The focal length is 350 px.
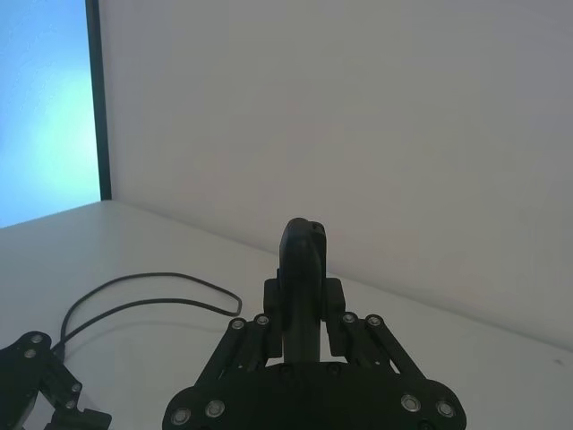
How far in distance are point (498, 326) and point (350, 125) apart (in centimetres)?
38.5

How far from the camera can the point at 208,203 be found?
715 millimetres

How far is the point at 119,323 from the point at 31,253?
24.2 cm

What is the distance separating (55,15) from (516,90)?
0.839 meters

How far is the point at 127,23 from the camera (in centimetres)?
67.0

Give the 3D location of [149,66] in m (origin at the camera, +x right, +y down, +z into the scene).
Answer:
(-0.269, -0.287, 0.676)

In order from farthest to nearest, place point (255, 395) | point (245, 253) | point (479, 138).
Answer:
point (245, 253), point (479, 138), point (255, 395)

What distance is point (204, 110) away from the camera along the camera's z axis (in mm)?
651

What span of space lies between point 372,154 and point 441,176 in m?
0.107

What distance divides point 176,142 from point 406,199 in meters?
0.451

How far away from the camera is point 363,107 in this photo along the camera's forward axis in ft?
1.736

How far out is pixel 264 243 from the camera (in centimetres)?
68.2

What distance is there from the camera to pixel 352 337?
0.473 ft

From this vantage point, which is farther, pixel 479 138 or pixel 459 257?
pixel 459 257

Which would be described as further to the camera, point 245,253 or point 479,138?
point 245,253

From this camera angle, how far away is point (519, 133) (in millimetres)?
456

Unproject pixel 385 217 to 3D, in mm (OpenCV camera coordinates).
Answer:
(157, 4, 568)

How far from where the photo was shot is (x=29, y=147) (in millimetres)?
854

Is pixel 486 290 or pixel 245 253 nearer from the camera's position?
pixel 486 290

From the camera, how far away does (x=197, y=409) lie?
9.9 centimetres

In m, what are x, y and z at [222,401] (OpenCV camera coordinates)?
(-0.019, 0.055, 0.103)

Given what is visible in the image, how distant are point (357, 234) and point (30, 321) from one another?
0.474 metres

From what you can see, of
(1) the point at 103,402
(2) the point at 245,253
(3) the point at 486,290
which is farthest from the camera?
(2) the point at 245,253
